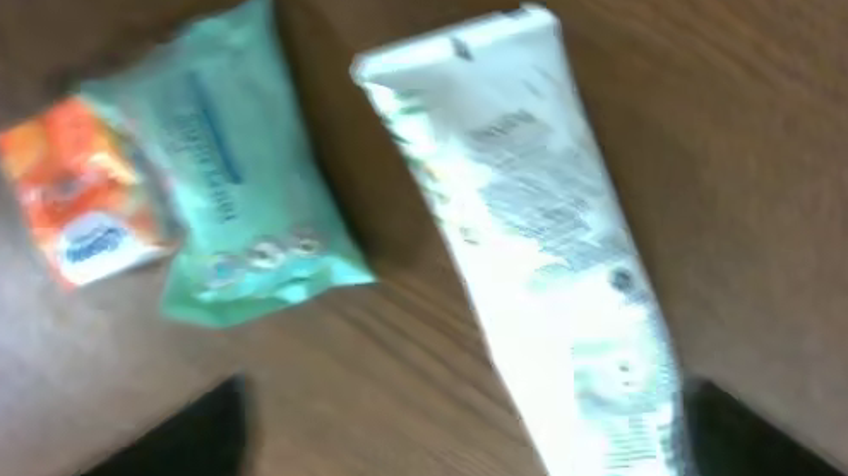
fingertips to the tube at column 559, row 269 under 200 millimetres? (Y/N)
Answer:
Y
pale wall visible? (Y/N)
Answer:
N
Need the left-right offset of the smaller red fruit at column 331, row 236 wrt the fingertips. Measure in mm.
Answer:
The camera can't see the smaller red fruit from here.
